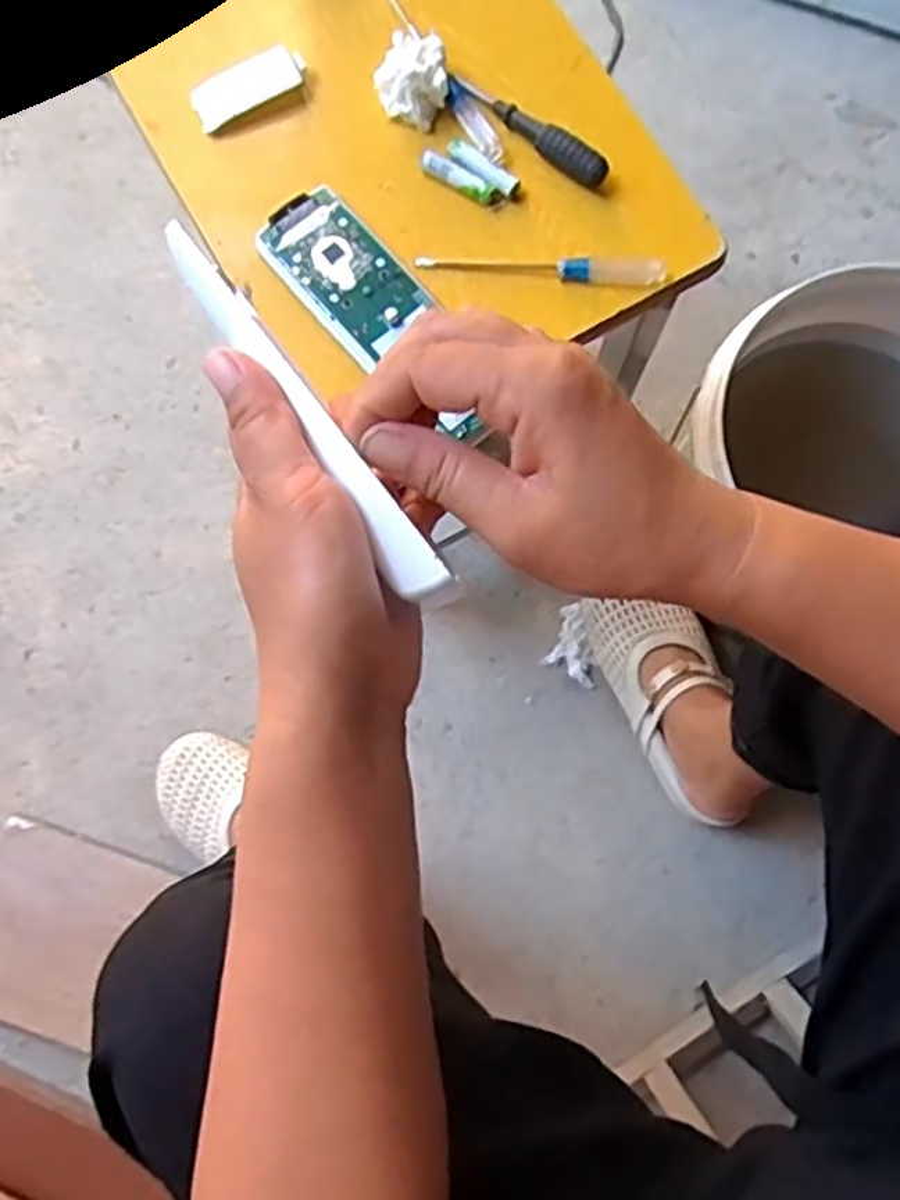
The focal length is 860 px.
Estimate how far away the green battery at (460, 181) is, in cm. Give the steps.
Edges: (421, 156), (498, 202)
Actual size parallel to the image plane ≈ 4.6 cm
Size in pixels = √((498 − 421)² + (202 − 156)²) = 90 px
Distance from the camera = focal length × actual size / size in pixels = 860 × 4.6 / 90 = 44.0 cm
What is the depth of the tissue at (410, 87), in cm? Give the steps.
Edges: (410, 32), (410, 126)
Actual size parallel to the image plane ≈ 4.9 cm
Size in pixels = 126 − 32 = 94 px
Distance from the camera = focal length × actual size / size in pixels = 860 × 4.9 / 94 = 44.8 cm
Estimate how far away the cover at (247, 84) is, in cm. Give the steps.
Edges: (196, 115), (300, 60)
Actual size parallel to the image plane ≈ 6.3 cm
Size in pixels = √((300 − 196)² + (115 − 60)²) = 118 px
Distance from the camera = focal length × actual size / size in pixels = 860 × 6.3 / 118 = 45.9 cm
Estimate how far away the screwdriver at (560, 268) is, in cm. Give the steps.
Edges: (415, 263), (668, 274)
Actual size parallel to the image plane ≈ 13.0 cm
Size in pixels = √((668 − 415)² + (274 − 263)²) = 253 px
Distance from the camera = focal length × actual size / size in pixels = 860 × 13.0 / 253 = 44.2 cm
